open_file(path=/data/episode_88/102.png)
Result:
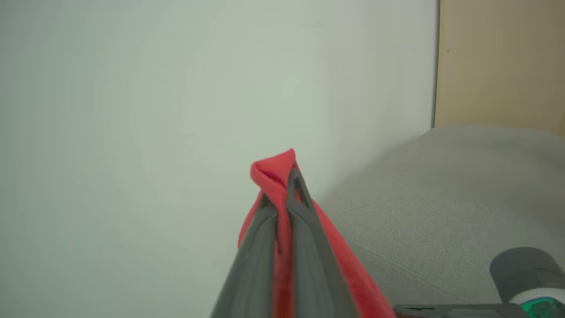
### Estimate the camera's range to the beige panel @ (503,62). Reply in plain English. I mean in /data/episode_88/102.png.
The estimated depth of the beige panel @ (503,62) from the camera is 90.1 centimeters.

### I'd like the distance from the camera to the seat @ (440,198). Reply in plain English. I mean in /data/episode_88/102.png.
The camera is separated from the seat @ (440,198) by 53.1 centimeters.

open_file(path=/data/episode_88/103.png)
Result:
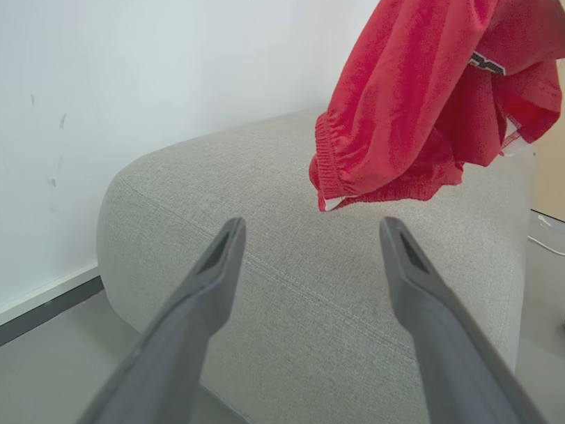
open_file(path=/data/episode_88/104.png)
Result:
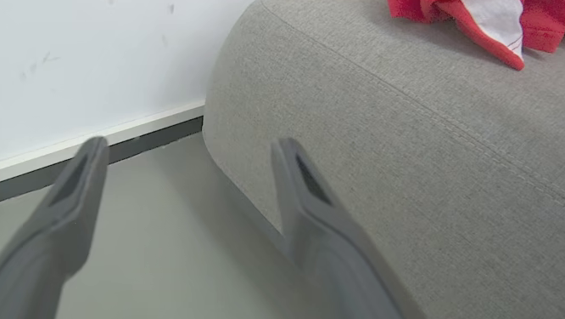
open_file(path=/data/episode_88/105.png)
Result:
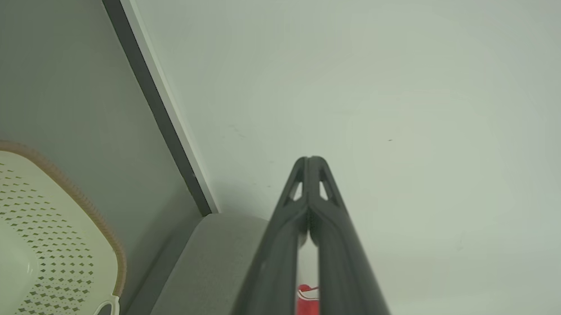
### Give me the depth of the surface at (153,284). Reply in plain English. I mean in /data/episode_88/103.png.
The z-distance from the camera to the surface at (153,284) is 43.4 centimeters.

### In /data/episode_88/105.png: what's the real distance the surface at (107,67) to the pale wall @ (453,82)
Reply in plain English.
As the crow flies, the surface at (107,67) to the pale wall @ (453,82) is 74.7 centimeters.

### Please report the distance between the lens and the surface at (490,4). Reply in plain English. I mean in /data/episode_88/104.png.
The surface at (490,4) lies at roughly 37.8 centimeters from the camera.

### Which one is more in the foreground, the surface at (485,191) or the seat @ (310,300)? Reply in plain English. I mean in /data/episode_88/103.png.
From the camera's viewpoint, the closer of the surface at (485,191) and the seat @ (310,300) is the seat @ (310,300).

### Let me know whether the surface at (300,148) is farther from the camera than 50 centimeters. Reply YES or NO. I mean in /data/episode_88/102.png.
YES

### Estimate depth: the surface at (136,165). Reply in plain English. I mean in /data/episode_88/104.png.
From the lens, the surface at (136,165) is about 64.4 centimeters away.

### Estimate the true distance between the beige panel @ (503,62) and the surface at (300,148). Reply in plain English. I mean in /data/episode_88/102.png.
From the beige panel @ (503,62) to the surface at (300,148) it is 104.1 centimeters.

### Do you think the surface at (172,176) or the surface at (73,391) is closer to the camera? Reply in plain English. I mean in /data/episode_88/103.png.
Of the surface at (172,176) and the surface at (73,391), the shallower in depth is the surface at (172,176).

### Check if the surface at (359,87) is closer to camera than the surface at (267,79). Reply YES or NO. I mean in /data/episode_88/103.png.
YES

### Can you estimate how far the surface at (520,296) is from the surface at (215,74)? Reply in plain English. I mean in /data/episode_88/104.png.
Taking depth into account, the surface at (215,74) and the surface at (520,296) are 35.8 centimeters apart.

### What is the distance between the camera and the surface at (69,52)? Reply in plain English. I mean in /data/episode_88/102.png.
Seen from the camera, the surface at (69,52) lies at a depth of 34.4 centimeters.

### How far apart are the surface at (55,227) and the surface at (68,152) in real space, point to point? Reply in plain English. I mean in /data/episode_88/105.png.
The Euclidean distance from the surface at (55,227) to the surface at (68,152) measures 19.4 centimeters.

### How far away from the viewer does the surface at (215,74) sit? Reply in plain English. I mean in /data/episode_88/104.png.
The surface at (215,74) is at a depth of 49.5 centimeters.

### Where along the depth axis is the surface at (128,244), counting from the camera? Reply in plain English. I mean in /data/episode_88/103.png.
The surface at (128,244) appears at a camera distance of 44.6 centimeters.

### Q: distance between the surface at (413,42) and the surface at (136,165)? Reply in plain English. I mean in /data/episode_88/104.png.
Between the surface at (413,42) and the surface at (136,165), the distance is 44.6 centimeters.

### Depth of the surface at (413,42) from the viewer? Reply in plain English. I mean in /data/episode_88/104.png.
The estimated depth of the surface at (413,42) from the camera is 40.2 centimeters.

